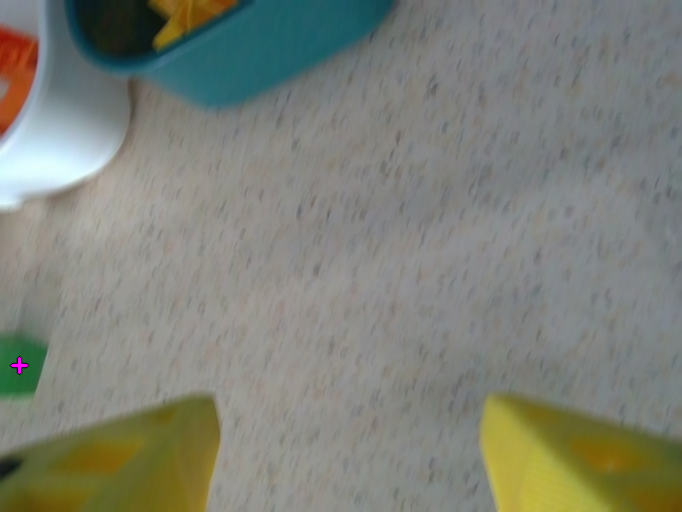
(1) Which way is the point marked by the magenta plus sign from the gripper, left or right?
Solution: left
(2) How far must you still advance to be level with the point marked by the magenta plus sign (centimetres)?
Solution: 13.1 centimetres
